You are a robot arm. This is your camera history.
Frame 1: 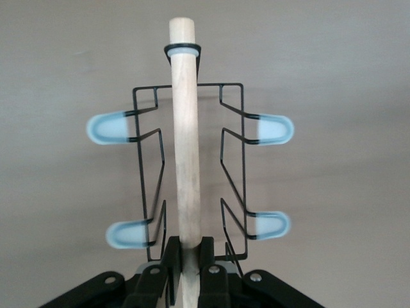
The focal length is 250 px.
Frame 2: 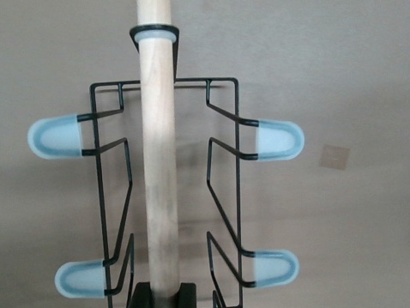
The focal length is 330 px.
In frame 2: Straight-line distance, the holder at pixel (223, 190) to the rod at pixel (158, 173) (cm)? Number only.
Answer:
22.2
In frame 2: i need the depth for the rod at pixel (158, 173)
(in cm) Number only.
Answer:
13.5
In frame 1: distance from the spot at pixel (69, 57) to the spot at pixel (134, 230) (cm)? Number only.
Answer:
31.5
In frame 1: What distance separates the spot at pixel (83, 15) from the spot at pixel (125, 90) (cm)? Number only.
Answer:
11.6
